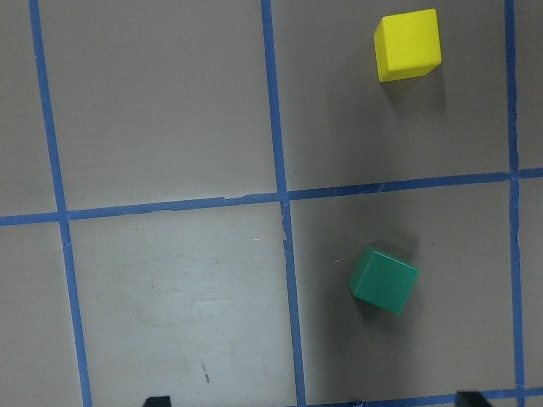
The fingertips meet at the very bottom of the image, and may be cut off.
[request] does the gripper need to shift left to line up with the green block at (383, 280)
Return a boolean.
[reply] false
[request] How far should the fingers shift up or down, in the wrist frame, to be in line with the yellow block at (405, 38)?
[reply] up 21 centimetres
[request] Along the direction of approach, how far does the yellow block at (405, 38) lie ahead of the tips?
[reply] 29 centimetres
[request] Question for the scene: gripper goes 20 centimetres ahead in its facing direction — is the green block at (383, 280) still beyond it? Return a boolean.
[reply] true
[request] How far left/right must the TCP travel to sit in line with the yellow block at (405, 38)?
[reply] right 11 centimetres
